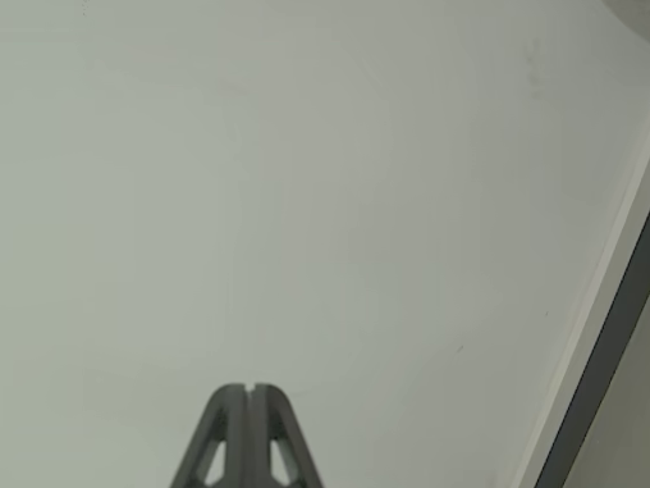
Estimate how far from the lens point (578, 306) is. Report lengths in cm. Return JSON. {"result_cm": 72.2}
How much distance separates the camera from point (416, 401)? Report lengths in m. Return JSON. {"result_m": 0.736}
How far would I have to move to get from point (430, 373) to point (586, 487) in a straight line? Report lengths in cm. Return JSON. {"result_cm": 26.2}
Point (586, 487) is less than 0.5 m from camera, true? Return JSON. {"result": false}
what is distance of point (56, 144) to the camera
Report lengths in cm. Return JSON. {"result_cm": 57.5}
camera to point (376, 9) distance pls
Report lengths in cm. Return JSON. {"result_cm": 58.3}
